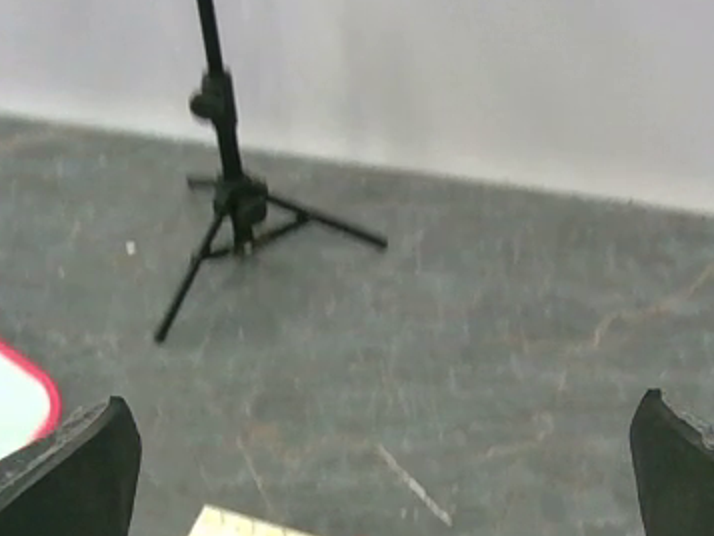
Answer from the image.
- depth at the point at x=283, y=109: 0.779 m
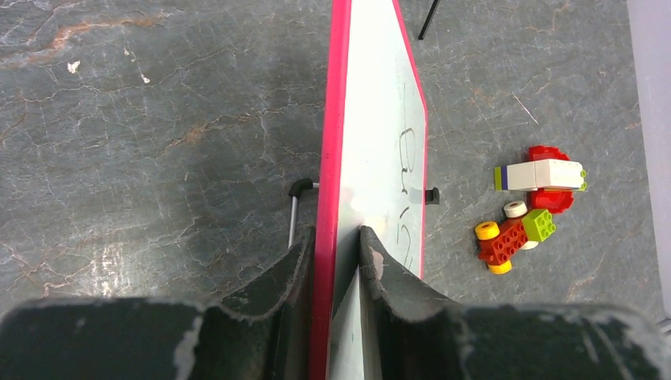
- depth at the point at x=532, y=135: 0.511 m
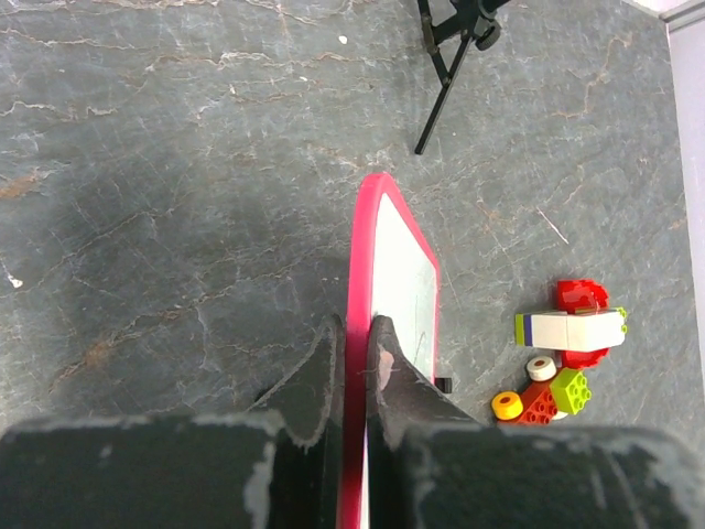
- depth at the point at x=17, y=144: 0.261 m
